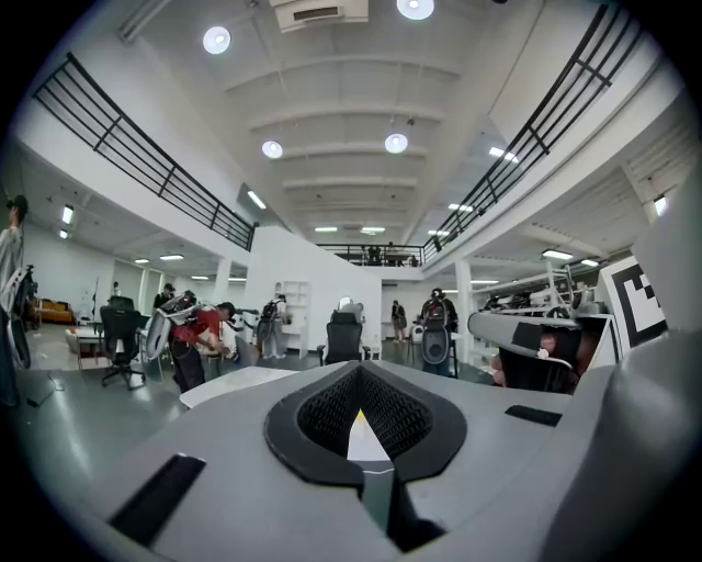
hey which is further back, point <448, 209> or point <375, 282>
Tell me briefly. Point <448, 209>, I'd say.
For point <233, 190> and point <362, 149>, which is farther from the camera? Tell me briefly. point <362, 149>
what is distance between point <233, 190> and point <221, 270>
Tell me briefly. They're about 7.5ft apart.
